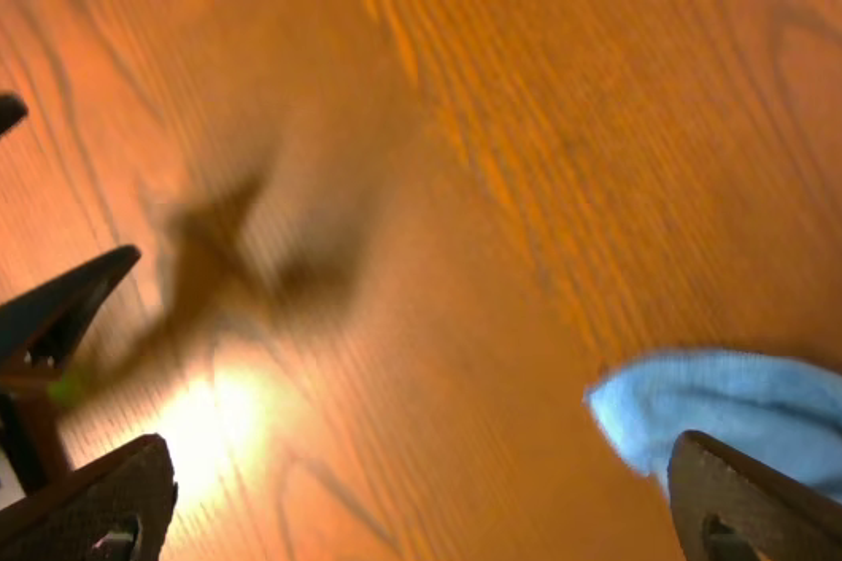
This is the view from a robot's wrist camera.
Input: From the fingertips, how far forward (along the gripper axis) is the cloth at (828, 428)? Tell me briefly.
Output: 8.0 inches in the pointing direction.
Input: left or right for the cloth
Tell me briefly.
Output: The cloth? right.
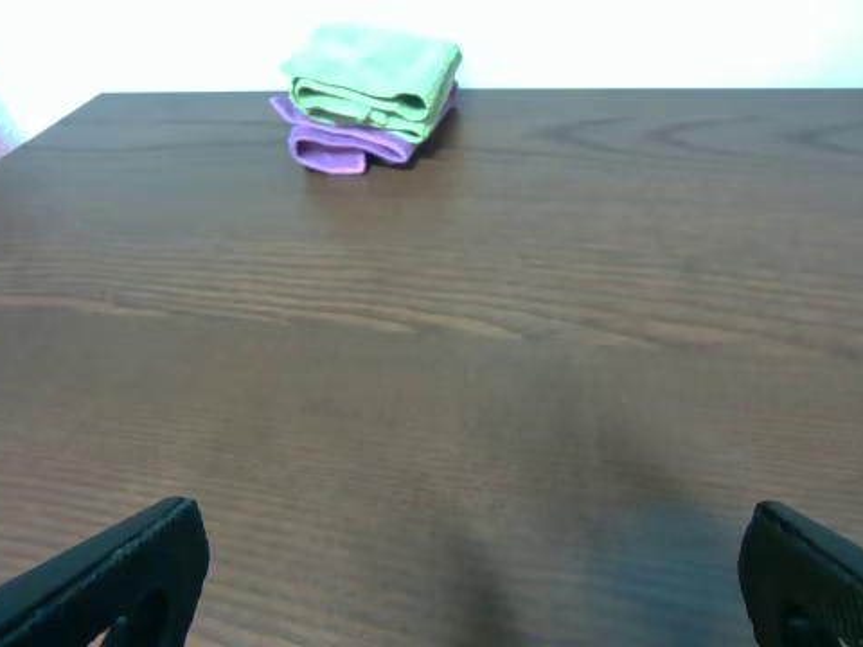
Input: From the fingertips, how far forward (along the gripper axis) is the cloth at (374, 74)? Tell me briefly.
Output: 16.7 inches in the pointing direction.
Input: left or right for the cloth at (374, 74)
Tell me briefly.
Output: The cloth at (374, 74)? left.
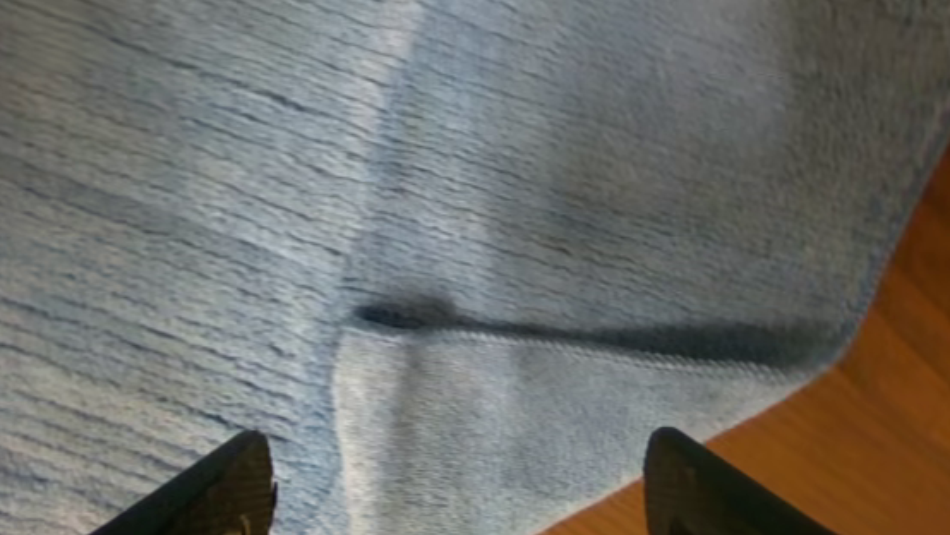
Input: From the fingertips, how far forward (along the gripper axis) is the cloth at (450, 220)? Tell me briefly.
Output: 3.6 inches in the pointing direction.
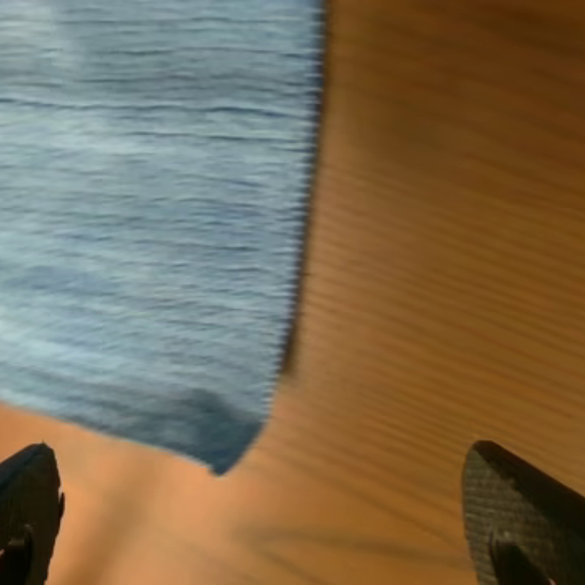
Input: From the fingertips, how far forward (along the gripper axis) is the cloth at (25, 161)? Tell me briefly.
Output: 4.0 inches in the pointing direction.
